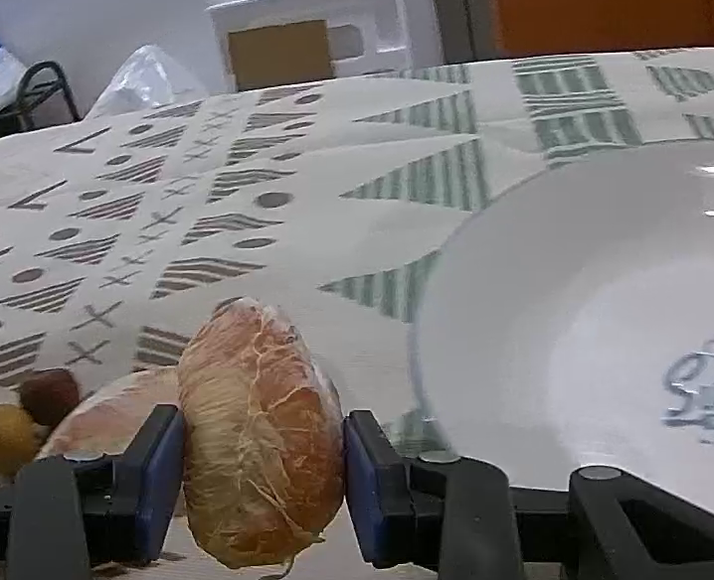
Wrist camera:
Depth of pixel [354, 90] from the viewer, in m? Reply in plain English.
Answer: Pixel [354, 90] is at a depth of 0.488 m.
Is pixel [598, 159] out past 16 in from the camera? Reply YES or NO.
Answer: NO
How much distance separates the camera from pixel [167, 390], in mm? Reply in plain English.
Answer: In camera coordinates, pixel [167, 390] has a depth of 257 mm.
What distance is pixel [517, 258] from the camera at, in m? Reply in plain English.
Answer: Pixel [517, 258] is at a depth of 0.257 m.
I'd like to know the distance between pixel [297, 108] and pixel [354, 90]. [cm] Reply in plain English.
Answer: A string stretched from pixel [297, 108] to pixel [354, 90] would measure 4.0 cm.
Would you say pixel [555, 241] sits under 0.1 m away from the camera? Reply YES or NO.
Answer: NO
